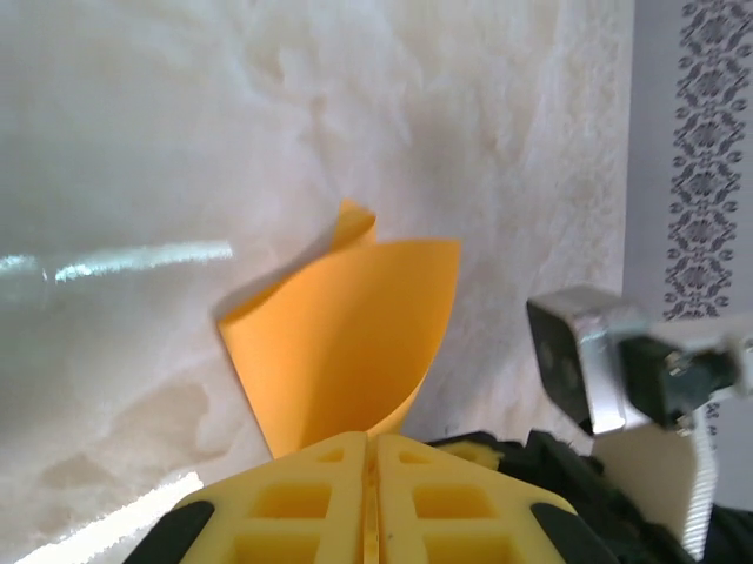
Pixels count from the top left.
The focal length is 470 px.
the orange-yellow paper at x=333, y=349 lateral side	Left
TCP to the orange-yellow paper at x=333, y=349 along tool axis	4.7 cm
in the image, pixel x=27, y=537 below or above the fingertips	Below
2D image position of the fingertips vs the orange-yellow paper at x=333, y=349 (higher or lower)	Lower
